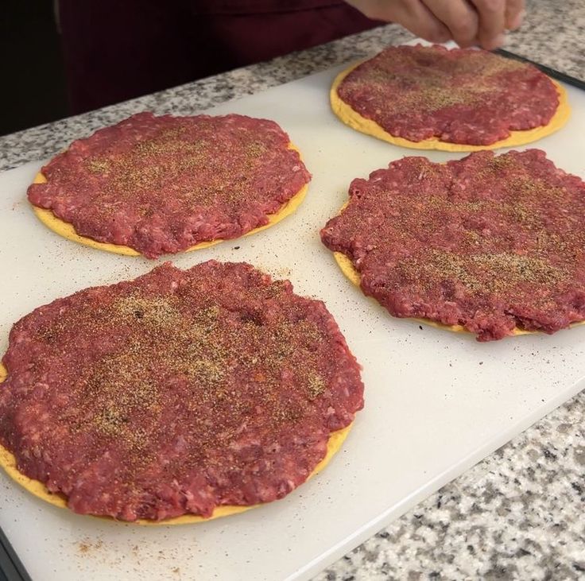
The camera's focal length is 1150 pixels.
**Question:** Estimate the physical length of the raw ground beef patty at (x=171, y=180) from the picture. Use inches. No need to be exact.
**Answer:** Best guess, 6 inches.

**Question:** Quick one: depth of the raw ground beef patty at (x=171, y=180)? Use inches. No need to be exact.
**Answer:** Maybe 23 inches.

